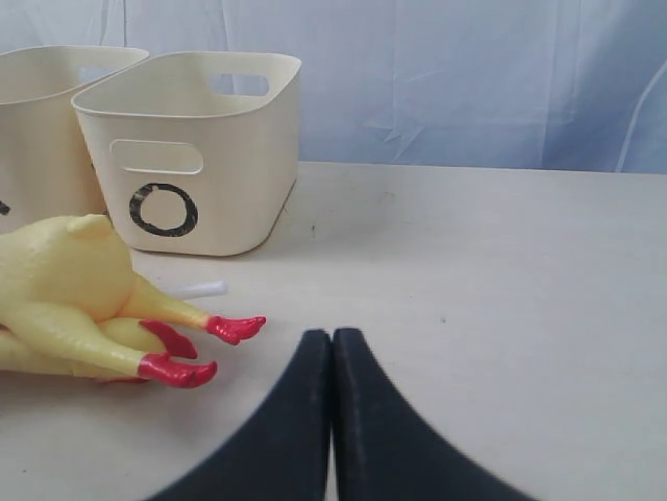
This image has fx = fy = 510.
Checking: how far is the point at (361, 72) from my camera right now (millimeters)? A rough figure will do. Reply in plain English. -> 758mm.
As seen in the photo, which lies farther from the camera: the point at (478, 140) or the point at (183, 412)? Reply in plain English. -> the point at (478, 140)
Compute the depth of the point at (220, 371) in camera coordinates. Give it in millimeters. A rough figure will do. Reply in plain English. -> Approximately 374mm.
Depth reading at the point at (319, 199) (millimeters)? A rough figure will do. Reply in plain English. -> Roughly 606mm from the viewpoint.
Is the point at (45, 485) at a shallower depth than the point at (381, 420)? (Y/N) -> N
From the point at (45, 485), how far is the point at (478, 140) (millimeters)? A rough figure will do. Reply in plain English. -> Around 688mm, point to point.
